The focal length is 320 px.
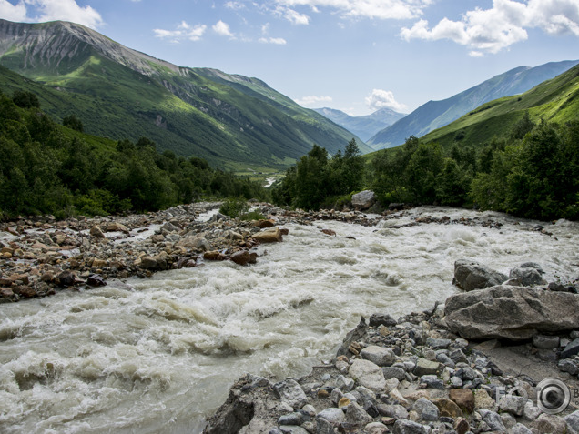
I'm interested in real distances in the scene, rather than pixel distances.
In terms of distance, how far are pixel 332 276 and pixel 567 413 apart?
542 inches

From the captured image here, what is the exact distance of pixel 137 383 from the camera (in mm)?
9710

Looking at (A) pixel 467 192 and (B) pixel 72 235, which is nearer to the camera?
(B) pixel 72 235

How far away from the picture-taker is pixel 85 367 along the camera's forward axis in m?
10.3

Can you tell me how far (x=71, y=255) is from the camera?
76.5ft

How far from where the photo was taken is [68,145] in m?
69.3

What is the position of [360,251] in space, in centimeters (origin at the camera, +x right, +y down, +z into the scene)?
(587, 286, 2584)

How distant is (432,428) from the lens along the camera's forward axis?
237 inches

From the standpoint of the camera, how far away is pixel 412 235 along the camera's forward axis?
32317 mm

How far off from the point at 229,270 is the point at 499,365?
1552 centimetres

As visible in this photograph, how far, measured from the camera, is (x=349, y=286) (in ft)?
59.0

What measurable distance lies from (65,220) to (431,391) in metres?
47.6

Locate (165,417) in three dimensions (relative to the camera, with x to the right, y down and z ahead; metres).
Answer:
(-3.23, 5.24, 8.39)

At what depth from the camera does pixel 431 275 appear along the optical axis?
19055 millimetres

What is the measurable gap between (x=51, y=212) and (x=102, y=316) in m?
38.8

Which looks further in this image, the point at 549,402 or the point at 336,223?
the point at 336,223

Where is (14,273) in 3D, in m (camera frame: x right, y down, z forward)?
(-15.07, 3.10, 17.91)

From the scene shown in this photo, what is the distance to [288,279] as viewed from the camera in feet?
62.7

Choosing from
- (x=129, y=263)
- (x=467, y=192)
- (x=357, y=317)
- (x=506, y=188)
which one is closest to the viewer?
(x=357, y=317)

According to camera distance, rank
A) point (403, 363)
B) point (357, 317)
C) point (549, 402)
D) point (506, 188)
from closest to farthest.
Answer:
1. point (549, 402)
2. point (403, 363)
3. point (357, 317)
4. point (506, 188)

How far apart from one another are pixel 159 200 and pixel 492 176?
2463 inches

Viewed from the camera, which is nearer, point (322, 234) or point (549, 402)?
point (549, 402)

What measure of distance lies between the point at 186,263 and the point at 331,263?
10.1m
